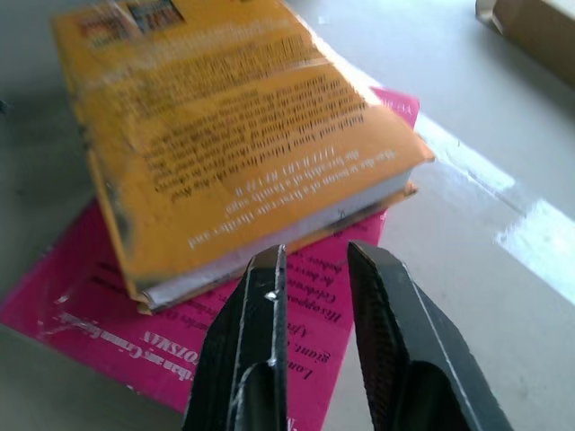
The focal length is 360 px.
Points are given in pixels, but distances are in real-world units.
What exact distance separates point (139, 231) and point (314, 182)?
2.52 inches

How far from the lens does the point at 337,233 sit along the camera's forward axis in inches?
5.99

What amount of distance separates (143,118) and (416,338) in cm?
12.8

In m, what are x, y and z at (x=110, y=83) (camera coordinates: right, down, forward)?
(-0.074, -0.056, 0.150)

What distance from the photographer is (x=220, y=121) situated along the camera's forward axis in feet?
0.467

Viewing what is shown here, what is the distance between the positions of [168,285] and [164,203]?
2.9 centimetres

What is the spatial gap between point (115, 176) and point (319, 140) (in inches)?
3.08

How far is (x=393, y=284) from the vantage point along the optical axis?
0.236 feet

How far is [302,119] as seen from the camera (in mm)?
145

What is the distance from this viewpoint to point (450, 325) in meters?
0.065

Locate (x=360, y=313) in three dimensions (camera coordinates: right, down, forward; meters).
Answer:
(0.019, 0.024, 0.085)

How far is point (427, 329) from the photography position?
2.49 inches

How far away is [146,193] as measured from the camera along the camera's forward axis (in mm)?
126

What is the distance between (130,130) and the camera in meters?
0.138

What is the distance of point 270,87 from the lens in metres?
0.153

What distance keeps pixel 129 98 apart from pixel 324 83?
83 mm

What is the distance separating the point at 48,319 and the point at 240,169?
0.275ft

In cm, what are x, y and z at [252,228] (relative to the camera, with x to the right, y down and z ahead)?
(-1.1, 0.5, 12.3)

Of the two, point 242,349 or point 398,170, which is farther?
point 398,170

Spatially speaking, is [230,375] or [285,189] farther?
[285,189]

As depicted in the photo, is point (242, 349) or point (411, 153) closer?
point (242, 349)
